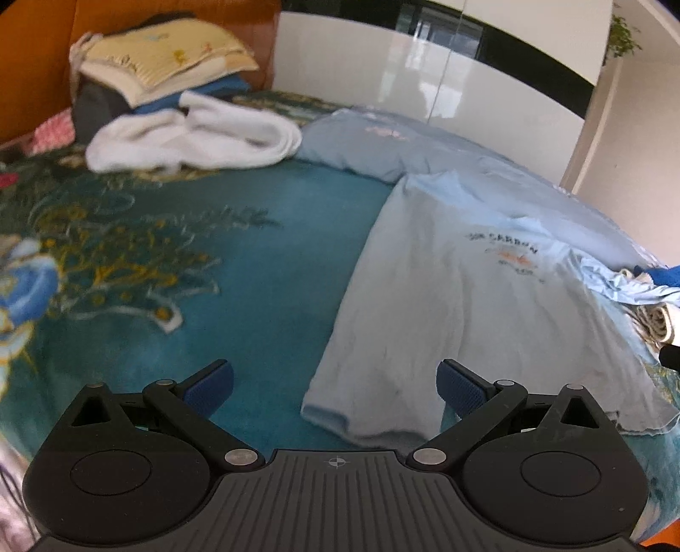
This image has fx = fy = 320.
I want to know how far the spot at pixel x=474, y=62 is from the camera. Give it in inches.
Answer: Approximately 56.2 in.
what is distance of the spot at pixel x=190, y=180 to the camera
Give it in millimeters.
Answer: Roughly 371 mm.
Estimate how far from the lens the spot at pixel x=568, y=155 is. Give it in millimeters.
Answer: Its depth is about 1617 mm.
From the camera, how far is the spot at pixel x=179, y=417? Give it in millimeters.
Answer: 71 mm.
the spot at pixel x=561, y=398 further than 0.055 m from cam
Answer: Yes
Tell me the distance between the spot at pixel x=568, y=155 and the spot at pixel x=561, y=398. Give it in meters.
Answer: About 2.379 m, straight-line.
